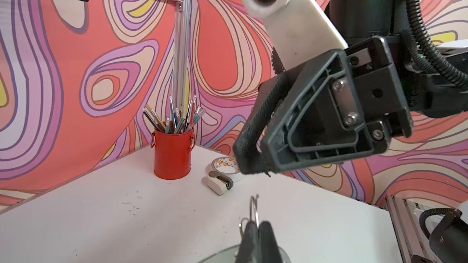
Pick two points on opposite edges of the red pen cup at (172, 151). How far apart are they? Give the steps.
Actual size ≈ 11.4 cm
Edge pixels: (172, 134), (173, 179)
Apparent size = √((173 − 172)² + (179 − 134)²) = 45 px
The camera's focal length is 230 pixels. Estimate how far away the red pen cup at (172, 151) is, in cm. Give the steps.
Distance from the camera = focal length × actual size ÷ apparent size = 230 × 11.4 ÷ 45 = 58.3 cm
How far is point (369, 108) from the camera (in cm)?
15.3
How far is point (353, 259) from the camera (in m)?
0.430
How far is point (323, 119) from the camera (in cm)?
14.3
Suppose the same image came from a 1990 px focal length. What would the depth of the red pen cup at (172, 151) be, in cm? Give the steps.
Distance from the camera = focal length × actual size ÷ apparent size = 1990 × 11.4 ÷ 45 = 504.1 cm
